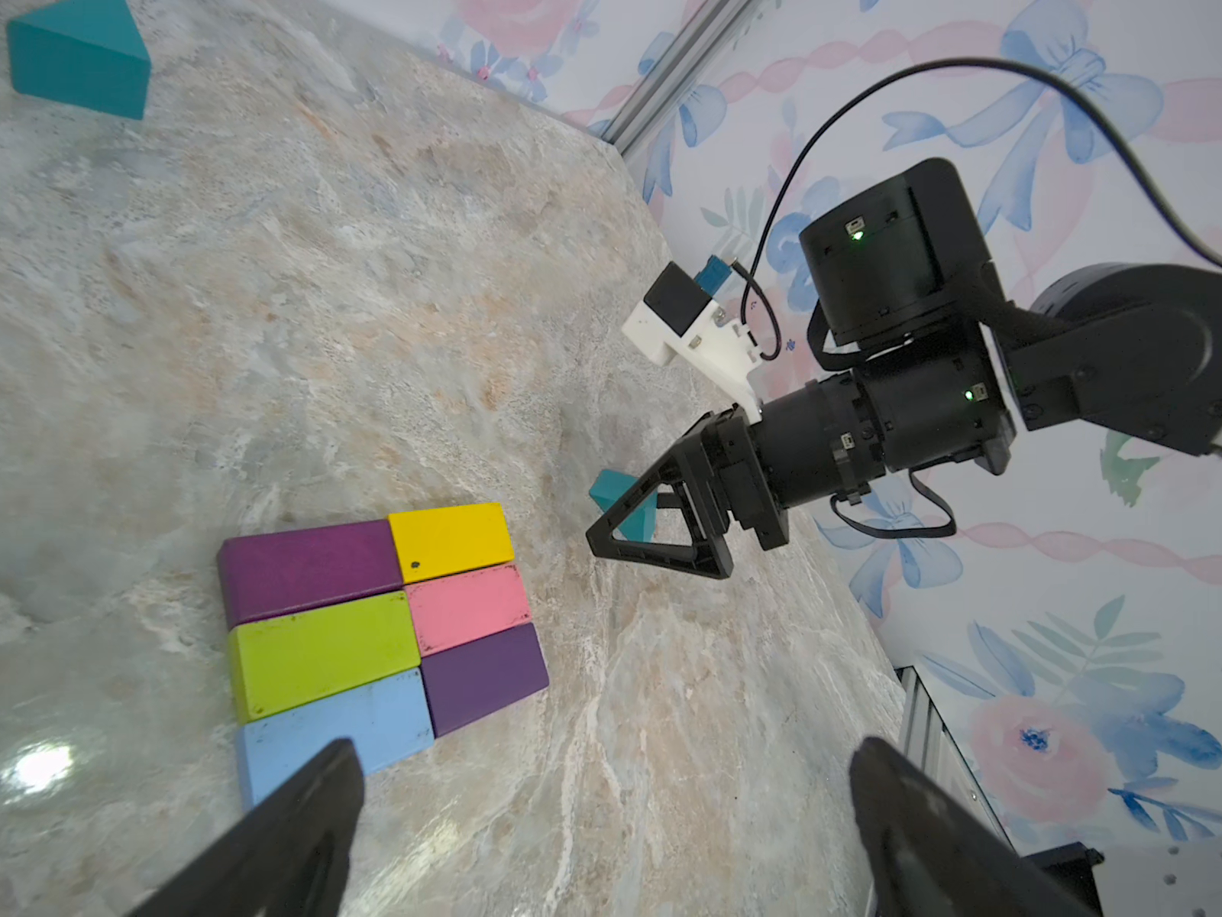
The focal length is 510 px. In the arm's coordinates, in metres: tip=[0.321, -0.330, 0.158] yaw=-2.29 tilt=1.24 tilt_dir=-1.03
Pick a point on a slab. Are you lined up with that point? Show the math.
Slab: at (379, 626)
Going straight down, the gripper lands at: (338, 819)
Gap right in the picture ~ -0.007 m, after correcting for the viewing angle (in raw pixels, the point is right of the landing spot)
Gap up in the picture ~ 0.060 m
Picture right, in the arm's axes = (cos(yaw), sin(yaw)) = (cos(-2.29), sin(-2.29)) = (-0.659, -0.752)
Picture up, in the arm's axes = (-sin(yaw), cos(yaw)) = (0.752, -0.659)
Move = gap right * picture right + gap up * picture up = -0.007 * (-0.659, -0.752) + 0.060 * (0.752, -0.659) = (0.050, -0.034) m
Goal = tip + move = (0.321, -0.330) + (0.050, -0.034) = (0.371, -0.364) m
Distance to move = sqrt(0.050**2 + (-0.034)**2) = 0.060 m
Lined up (within 0.02 m)? 0.060 >= 0.02, so no
